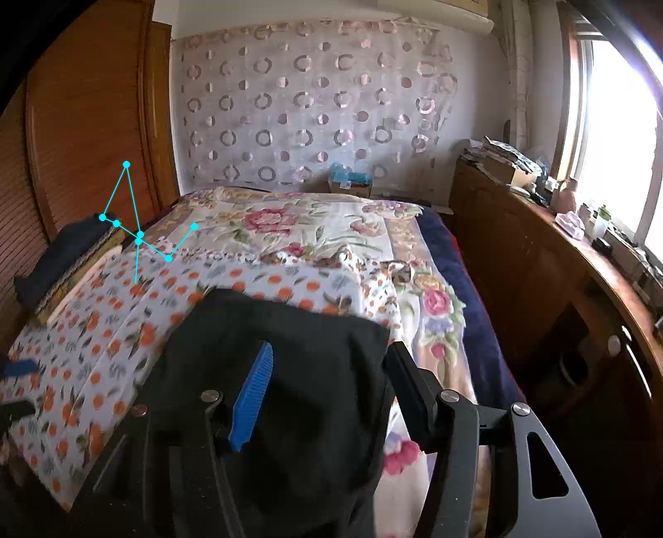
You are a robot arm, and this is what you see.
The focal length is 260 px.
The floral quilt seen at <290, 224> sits 115.4 centimetres from the camera.
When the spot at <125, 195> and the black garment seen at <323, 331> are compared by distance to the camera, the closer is the black garment seen at <323, 331>.
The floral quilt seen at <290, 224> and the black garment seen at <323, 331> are 92.5 centimetres apart.
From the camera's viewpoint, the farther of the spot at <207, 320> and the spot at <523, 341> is the spot at <523, 341>.
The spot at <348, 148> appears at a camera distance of 187.1 centimetres.
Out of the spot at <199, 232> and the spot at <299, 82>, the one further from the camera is the spot at <299, 82>.
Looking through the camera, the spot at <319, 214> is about 124.3 centimetres away.
